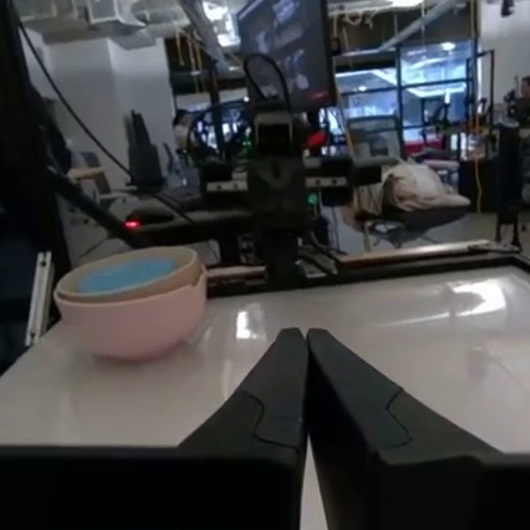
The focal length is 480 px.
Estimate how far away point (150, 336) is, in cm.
54.6
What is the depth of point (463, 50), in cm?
423.7
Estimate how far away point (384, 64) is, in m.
4.412
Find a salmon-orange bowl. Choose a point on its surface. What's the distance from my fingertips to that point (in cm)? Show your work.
Where the fingertips would meet: pixel (300, 348), depth ≈ 10.9 cm
Salmon-orange bowl: pixel (128, 330), depth ≈ 53.2 cm
Ahead = object depth - fingertip depth = 53.2 - 10.9 = 42.3 cm
Right of the fingertips ≈ -15.0 cm
Down from the fingertips ≈ 5.2 cm
Distance = √(ahead² + right² + down²) = √(42.3² + (-15.0)² + 5.2²) = 45.2 cm
